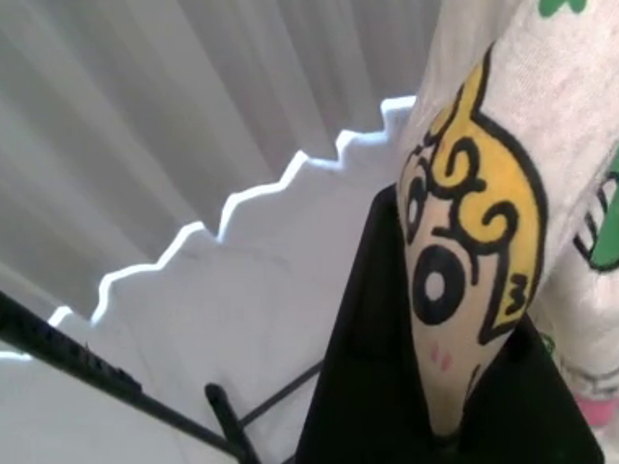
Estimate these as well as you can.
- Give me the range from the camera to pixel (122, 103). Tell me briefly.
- Pixel (122, 103) appears at a camera distance of 114.6 centimeters.
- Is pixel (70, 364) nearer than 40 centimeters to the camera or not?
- no
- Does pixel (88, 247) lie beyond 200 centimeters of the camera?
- no
